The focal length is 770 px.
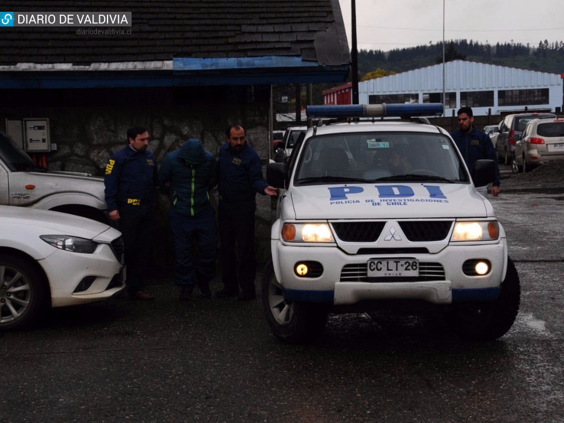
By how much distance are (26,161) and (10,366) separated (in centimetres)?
395

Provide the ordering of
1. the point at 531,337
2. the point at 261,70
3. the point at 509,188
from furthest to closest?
the point at 509,188
the point at 261,70
the point at 531,337

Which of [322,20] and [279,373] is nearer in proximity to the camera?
[279,373]

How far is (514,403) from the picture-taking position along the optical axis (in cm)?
469

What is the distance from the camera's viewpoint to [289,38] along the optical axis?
1019cm

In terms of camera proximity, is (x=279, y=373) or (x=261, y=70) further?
(x=261, y=70)

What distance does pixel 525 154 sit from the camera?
24.3 metres

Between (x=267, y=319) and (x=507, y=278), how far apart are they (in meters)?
1.97

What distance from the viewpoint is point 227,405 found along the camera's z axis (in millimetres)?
4746

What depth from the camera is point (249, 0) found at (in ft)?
36.9

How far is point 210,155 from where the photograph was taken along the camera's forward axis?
327 inches

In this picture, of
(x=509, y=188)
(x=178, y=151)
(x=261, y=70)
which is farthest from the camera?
(x=509, y=188)

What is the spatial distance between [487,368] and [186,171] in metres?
4.01

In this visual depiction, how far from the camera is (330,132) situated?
7153 mm

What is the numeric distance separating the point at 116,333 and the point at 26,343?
751 mm

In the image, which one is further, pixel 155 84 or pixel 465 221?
pixel 155 84

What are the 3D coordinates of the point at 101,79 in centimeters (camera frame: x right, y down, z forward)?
(-227, -166, 968)

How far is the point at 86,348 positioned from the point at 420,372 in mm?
2673

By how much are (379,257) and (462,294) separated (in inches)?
25.8

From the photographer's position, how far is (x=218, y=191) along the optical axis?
917 cm

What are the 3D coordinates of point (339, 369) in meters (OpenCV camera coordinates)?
(0.41, 1.12, 5.49)

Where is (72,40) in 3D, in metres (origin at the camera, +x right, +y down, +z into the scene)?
(-2.78, -2.26, 10.22)

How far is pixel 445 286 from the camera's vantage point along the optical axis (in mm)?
5509
